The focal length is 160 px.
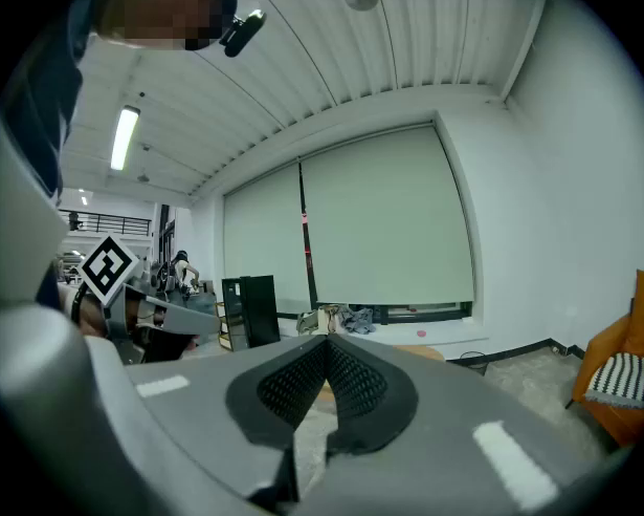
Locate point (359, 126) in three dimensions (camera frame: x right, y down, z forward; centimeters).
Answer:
(39.8, -143.5, 138.6)

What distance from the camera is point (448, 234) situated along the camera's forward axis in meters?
1.18

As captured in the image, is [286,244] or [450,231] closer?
[450,231]

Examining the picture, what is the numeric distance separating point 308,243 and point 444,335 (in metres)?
1.69

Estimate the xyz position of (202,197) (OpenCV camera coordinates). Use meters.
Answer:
(-2.484, -1.233, 2.724)

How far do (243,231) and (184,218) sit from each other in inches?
91.63

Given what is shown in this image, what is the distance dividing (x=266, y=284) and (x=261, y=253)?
81.4cm

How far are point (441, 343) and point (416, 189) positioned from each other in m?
1.44

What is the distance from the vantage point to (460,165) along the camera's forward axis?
0.99 m

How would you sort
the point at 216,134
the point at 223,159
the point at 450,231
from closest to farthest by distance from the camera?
1. the point at 450,231
2. the point at 216,134
3. the point at 223,159

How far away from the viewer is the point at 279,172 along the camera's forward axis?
2.06m

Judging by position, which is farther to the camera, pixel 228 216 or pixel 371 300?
pixel 228 216

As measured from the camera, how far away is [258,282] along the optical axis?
1455mm

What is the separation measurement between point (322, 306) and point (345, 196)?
1228mm

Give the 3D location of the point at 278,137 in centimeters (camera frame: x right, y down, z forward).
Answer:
(-59.2, -157.0, 173.8)

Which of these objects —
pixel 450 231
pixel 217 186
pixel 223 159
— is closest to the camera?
pixel 450 231

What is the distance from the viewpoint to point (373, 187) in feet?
4.90

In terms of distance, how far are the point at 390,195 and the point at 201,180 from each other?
3.29m

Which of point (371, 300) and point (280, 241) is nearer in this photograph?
point (371, 300)

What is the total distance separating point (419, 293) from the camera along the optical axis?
1317mm

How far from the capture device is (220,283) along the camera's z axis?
2.55 meters

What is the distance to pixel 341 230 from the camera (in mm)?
1679

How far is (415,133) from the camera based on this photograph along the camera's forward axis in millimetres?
1256
